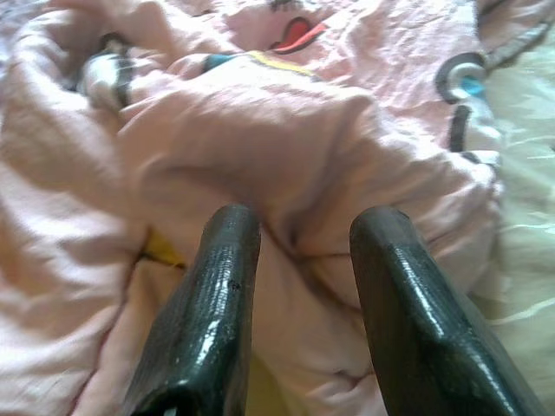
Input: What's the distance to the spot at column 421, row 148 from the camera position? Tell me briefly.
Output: Around 163 millimeters.
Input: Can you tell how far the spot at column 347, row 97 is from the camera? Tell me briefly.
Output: 153 millimeters.
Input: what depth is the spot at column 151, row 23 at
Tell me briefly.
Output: Looks like 229 millimeters.
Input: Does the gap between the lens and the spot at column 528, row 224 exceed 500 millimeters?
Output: No.
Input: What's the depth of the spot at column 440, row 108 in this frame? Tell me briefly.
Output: I'd estimate 252 millimeters.
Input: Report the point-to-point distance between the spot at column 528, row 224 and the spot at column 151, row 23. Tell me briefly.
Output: Best guess: 290 millimeters.
